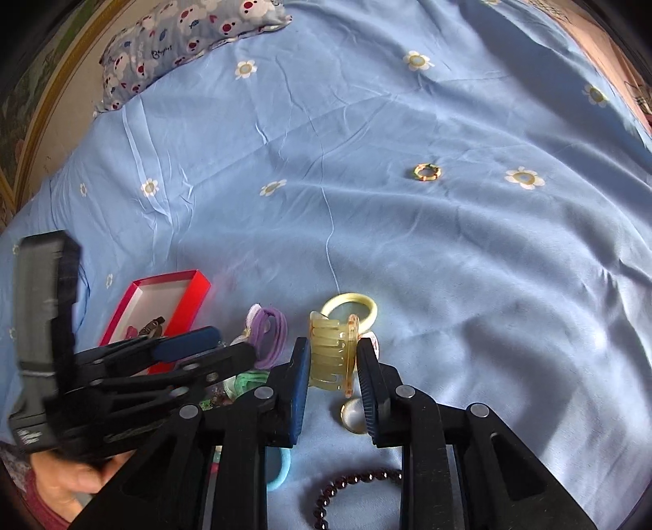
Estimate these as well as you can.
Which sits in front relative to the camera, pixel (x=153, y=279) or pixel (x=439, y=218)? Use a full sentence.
When pixel (x=153, y=279) and pixel (x=439, y=218) are compared by distance to the camera, the closer is pixel (x=439, y=218).
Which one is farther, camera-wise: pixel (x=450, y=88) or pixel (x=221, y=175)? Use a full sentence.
Of pixel (x=450, y=88) and pixel (x=221, y=175), the more remote from the camera is pixel (x=221, y=175).
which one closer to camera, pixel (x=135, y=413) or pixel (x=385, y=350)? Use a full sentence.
In the comparison between pixel (x=135, y=413) and pixel (x=385, y=350), the closer to the camera is pixel (x=135, y=413).
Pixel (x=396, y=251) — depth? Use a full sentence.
Pixel (x=396, y=251) lies at roughly 18.2 centimetres from the camera.
